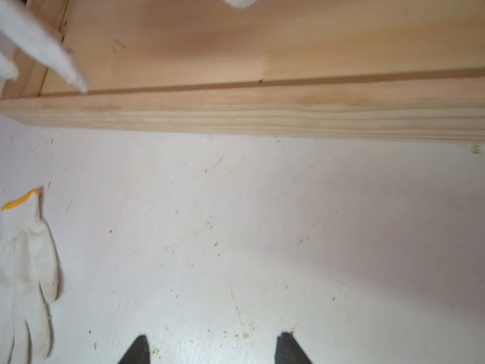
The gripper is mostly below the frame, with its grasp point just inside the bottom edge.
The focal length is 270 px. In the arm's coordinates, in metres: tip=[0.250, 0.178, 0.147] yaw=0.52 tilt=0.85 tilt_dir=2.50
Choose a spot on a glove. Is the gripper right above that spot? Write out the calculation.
Glove: pixel (24, 267)
Where the gripper would land: (289, 312)
Gap right in the image ≈ -0.334 m
Gap up in the image ≈ 0.037 m
Image right, in the arm's axes = (cos(yaw), sin(yaw)) = (cos(0.52), sin(0.52)) = (0.868, 0.497)
Image up, in the arm's axes = (-sin(yaw), cos(yaw)) = (-0.497, 0.868)
Move = gap right × image right + gap up × image up = -0.334 × (0.868, 0.497) + 0.037 × (-0.497, 0.868) = (-0.308, -0.134) m
Goal = tip + move = (0.250, 0.178) + (-0.308, -0.134) = (-0.058, 0.044) m
Distance to move = √((-0.308)² + (-0.134)²) = 0.336 m
Lined up (within 0.02 m)? 0.336 ≥ 0.02, so no
